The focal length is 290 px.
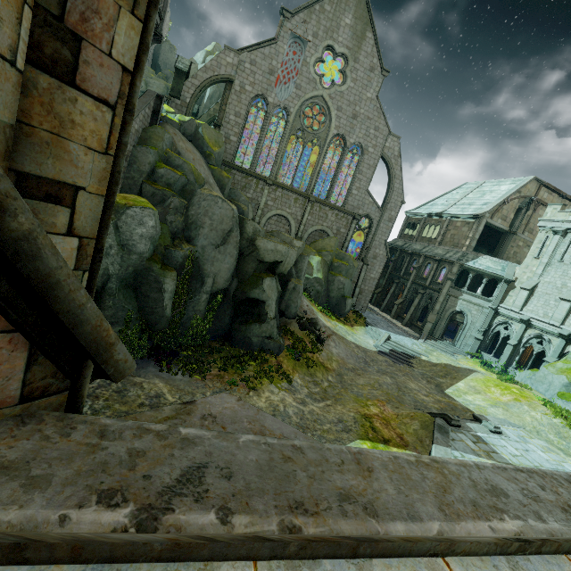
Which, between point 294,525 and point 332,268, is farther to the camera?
point 332,268

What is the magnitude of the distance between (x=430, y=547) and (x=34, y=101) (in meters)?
4.57

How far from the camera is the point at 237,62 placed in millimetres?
26141

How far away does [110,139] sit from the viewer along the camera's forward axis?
312 centimetres

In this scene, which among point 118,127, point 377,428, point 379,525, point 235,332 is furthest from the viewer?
point 235,332

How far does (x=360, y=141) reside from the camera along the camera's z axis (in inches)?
1209

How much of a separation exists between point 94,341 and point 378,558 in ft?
7.05

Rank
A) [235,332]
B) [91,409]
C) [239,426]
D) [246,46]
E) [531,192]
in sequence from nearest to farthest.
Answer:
[239,426], [91,409], [235,332], [246,46], [531,192]

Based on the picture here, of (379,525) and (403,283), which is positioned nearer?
(379,525)

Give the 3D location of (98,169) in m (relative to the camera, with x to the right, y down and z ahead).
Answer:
(-2.05, -1.27, 3.13)

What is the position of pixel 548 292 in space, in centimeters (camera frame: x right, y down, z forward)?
(2363, 60, 2567)

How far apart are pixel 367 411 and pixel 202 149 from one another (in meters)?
23.3

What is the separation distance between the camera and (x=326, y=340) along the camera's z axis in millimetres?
22469

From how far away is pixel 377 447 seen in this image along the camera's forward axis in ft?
40.4

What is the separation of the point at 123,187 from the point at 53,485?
64.5 feet

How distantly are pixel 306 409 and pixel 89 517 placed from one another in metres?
13.8

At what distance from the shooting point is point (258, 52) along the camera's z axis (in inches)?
1041

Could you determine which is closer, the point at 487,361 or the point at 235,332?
the point at 235,332

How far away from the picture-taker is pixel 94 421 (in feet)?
5.58

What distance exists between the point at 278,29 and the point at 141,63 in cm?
3178

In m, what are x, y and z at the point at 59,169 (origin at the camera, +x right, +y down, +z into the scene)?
(-2.26, -1.15, 2.85)

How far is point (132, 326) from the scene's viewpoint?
1283 centimetres

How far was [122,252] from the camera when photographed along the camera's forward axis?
11766mm
